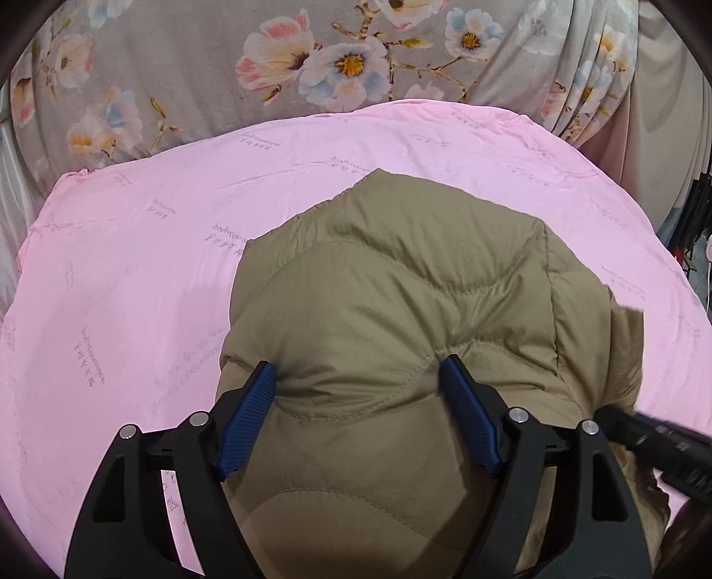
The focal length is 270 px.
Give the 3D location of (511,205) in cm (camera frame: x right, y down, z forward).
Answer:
(23.3, -12.6, 34.9)

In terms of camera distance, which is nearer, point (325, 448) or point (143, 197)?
point (325, 448)

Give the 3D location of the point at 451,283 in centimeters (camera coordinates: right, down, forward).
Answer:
(4.4, -0.3, 11.9)

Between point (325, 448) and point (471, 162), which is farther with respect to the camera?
point (471, 162)

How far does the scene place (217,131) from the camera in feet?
1.709

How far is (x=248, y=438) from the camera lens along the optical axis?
0.077 meters

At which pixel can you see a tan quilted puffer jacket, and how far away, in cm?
[401, 276], 12.0 cm

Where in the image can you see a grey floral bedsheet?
[178,67]

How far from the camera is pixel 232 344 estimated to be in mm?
124

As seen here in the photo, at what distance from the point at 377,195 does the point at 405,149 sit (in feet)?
1.233

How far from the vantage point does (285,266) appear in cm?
13.6

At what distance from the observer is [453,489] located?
7.1 cm

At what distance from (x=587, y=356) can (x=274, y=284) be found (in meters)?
0.160

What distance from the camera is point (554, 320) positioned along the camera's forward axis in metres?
0.108

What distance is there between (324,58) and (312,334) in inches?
24.50

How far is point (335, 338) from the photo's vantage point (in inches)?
4.16

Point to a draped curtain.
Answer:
(579, 80)

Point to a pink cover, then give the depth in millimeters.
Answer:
(134, 276), 268 millimeters

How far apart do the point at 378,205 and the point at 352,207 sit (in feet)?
0.044

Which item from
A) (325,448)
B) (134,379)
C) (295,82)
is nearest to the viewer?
(325,448)

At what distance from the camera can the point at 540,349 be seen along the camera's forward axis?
0.107 meters
